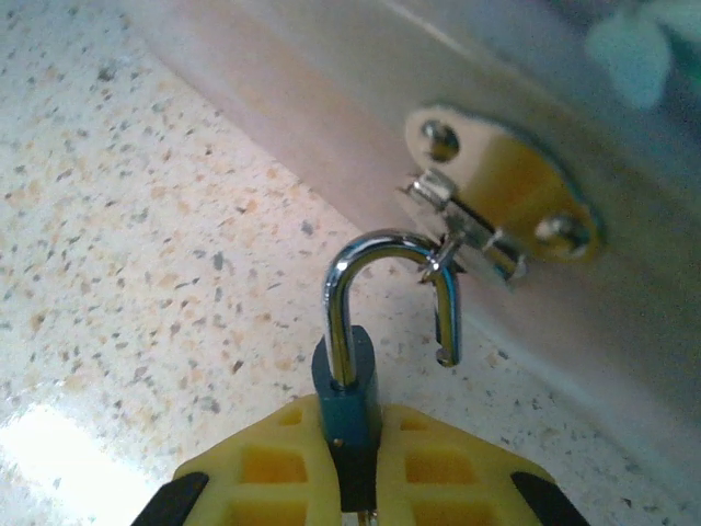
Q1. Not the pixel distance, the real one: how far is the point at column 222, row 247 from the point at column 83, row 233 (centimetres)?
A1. 4.1 centimetres

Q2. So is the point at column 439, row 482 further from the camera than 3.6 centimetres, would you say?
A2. yes

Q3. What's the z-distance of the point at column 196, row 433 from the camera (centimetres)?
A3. 11.1 centimetres

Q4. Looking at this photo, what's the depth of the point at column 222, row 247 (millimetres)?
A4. 121 millimetres

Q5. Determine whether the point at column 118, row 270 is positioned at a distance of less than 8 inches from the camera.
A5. yes

